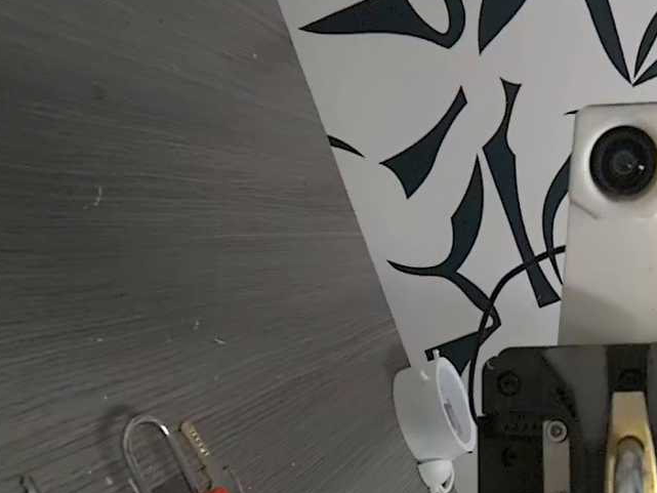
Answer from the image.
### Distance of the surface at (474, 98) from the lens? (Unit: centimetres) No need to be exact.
71cm

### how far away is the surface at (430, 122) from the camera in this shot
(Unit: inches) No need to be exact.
29in

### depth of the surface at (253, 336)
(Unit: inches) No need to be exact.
18in

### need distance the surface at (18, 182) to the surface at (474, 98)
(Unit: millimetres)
465mm

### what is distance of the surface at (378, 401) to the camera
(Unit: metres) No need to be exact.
0.58m

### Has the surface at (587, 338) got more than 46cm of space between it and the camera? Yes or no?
no

